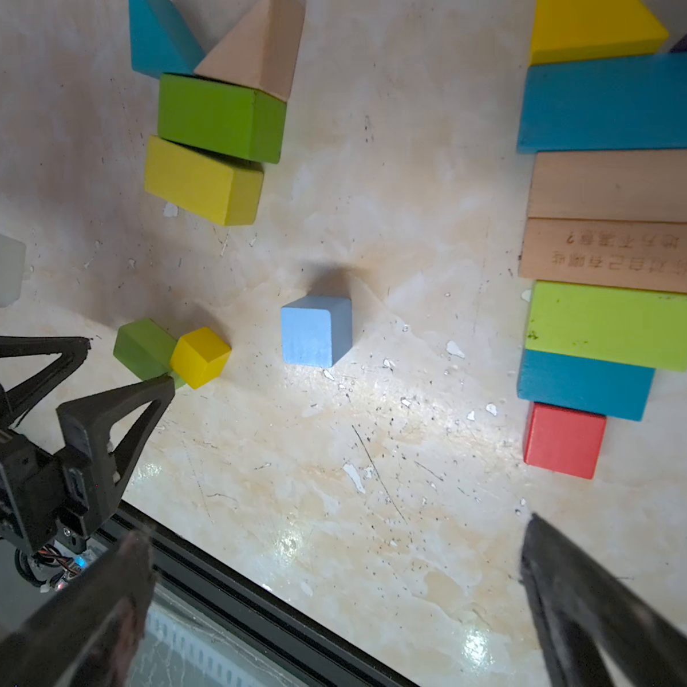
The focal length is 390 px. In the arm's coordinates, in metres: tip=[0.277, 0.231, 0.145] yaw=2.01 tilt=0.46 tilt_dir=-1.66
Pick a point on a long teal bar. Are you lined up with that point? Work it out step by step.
Long teal bar: at (675, 98)
Where the gripper would land: (436, 375)
Gap right in the picture ≈ 0.081 m
Gap up in the picture ≈ 0.117 m
Picture right, in the arm's axes = (cos(yaw), sin(yaw)) = (cos(2.01), sin(2.01)) = (-0.425, 0.905)
Picture up, in the arm's axes = (-sin(yaw), cos(yaw)) = (-0.905, -0.425)
Move = gap right * picture right + gap up * picture up = 0.081 * (-0.425, 0.905) + 0.117 * (-0.905, -0.425) = (-0.140, 0.024) m
Goal = tip + move = (0.277, 0.231) + (-0.140, 0.024) = (0.137, 0.255) m
Length of the move = sqrt((-0.140)^2 + 0.024^2) = 0.142 m
Lined up (within 0.02 m)? 0.142 >= 0.02, so no
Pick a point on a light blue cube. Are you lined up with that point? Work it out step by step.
Light blue cube: at (315, 330)
Where the gripper would land: (436, 375)
Gap right in the picture ≈ -0.060 m
Gap up in the picture ≈ 0.025 m
Picture right, in the arm's axes = (cos(yaw), sin(yaw)) = (cos(2.01), sin(2.01)) = (-0.425, 0.905)
Picture up, in the arm's axes = (-sin(yaw), cos(yaw)) = (-0.905, -0.425)
Move = gap right * picture right + gap up * picture up = -0.060 * (-0.425, 0.905) + 0.025 * (-0.905, -0.425) = (0.003, -0.065) m
Goal = tip + move = (0.277, 0.231) + (0.003, -0.065) = (0.280, 0.166) m
Length of the move = sqrt(0.003^2 + (-0.065)^2) = 0.065 m
Lined up (within 0.02 m)? 0.065 >= 0.02, so no
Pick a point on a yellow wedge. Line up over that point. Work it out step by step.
Yellow wedge: at (591, 29)
Where the gripper would land: (436, 375)
Gap right in the picture ≈ 0.049 m
Gap up in the picture ≈ 0.136 m
Picture right, in the arm's axes = (cos(yaw), sin(yaw)) = (cos(2.01), sin(2.01)) = (-0.425, 0.905)
Picture up, in the arm's axes = (-sin(yaw), cos(yaw)) = (-0.905, -0.425)
Move = gap right * picture right + gap up * picture up = 0.049 * (-0.425, 0.905) + 0.136 * (-0.905, -0.425) = (-0.144, -0.013) m
Goal = tip + move = (0.277, 0.231) + (-0.144, -0.013) = (0.133, 0.218) m
Length of the move = sqrt((-0.144)^2 + (-0.013)^2) = 0.145 m
Lined up already (within 0.02 m)? 0.145 >= 0.02, so no
